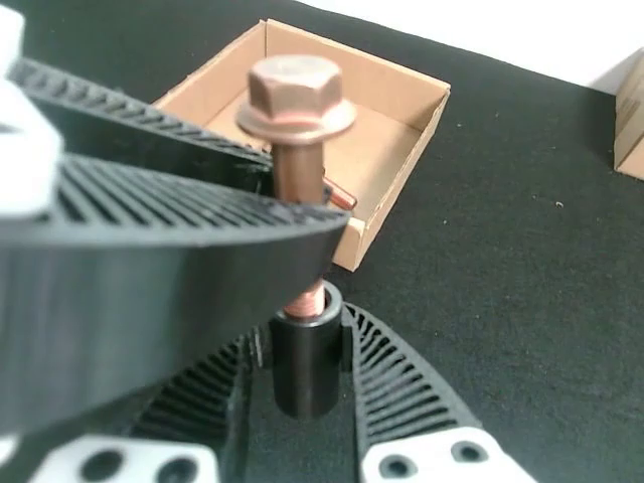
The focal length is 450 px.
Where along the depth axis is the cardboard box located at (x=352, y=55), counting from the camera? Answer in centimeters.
34.0 centimeters

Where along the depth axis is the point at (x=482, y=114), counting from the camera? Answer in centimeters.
37.7 centimeters

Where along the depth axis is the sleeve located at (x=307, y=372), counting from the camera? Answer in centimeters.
12.1 centimeters

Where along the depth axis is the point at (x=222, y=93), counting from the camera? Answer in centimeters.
34.2 centimeters

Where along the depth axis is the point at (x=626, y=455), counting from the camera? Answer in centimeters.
22.2 centimeters

